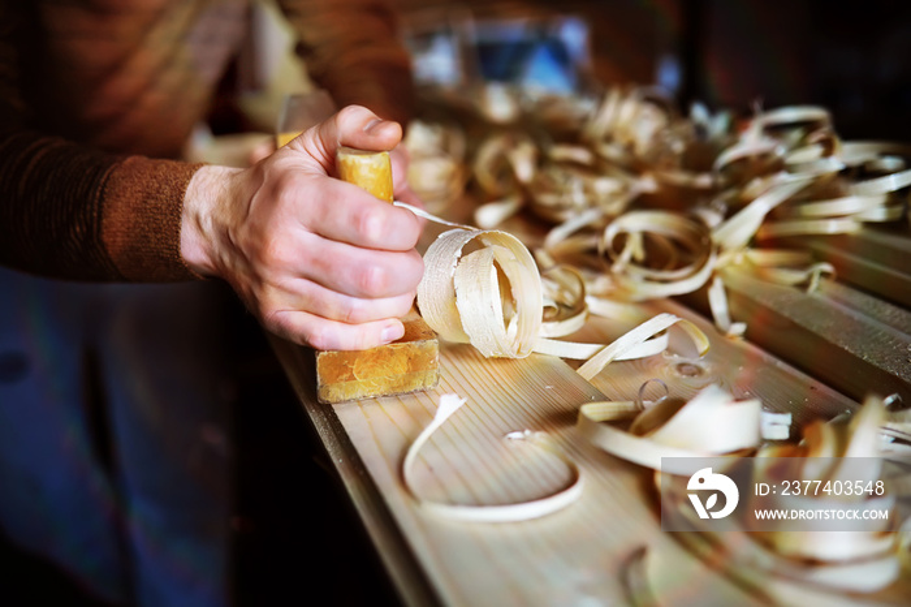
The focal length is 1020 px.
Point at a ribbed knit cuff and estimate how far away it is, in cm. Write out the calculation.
Location: (146, 218)
Edge pixels: (146, 158), (147, 282)
Size in pixels = √((147 - 146)² + (282 - 158)²) = 124 px
Real size ≈ 7.3 cm
Distance from the camera = focal length × real size / size in pixels = 1020 × 7.3 / 124 = 60.0 cm
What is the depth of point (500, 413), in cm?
55.3
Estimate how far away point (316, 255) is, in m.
0.528
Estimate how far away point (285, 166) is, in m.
0.539
